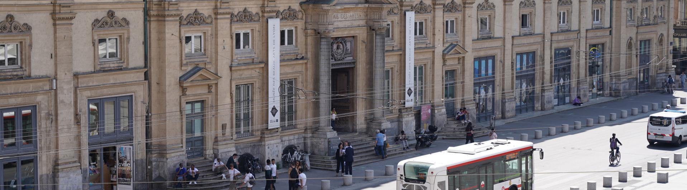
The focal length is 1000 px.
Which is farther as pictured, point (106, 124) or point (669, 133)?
point (669, 133)

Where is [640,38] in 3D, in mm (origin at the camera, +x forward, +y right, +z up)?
(74188, 22116, 4197)

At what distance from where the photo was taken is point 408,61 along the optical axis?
172ft

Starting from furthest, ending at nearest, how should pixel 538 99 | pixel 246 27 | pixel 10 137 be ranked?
pixel 538 99
pixel 246 27
pixel 10 137

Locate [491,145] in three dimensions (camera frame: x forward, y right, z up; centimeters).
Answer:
(3719, 550, -189)

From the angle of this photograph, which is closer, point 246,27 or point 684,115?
point 246,27

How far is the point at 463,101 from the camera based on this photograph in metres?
57.3

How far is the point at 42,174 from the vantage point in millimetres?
36531

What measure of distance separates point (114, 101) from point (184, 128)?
354cm

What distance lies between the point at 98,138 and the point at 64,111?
2.11 meters

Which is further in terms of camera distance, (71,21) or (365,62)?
(365,62)

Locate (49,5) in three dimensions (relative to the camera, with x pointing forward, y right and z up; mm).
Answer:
(35781, -10538, 3194)

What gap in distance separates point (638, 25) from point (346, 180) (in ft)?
129

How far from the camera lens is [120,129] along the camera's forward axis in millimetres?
39156

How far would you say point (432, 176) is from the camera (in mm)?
33938

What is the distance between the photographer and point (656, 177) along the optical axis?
4381cm

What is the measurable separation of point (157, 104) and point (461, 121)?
20.9 m

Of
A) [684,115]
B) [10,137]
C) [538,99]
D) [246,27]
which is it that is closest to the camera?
[10,137]

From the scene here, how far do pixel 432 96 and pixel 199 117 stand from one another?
666 inches

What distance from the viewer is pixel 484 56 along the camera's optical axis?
59.7 metres

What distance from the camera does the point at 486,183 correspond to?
3600 cm

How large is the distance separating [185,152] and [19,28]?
355 inches

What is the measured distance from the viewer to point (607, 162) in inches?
1866
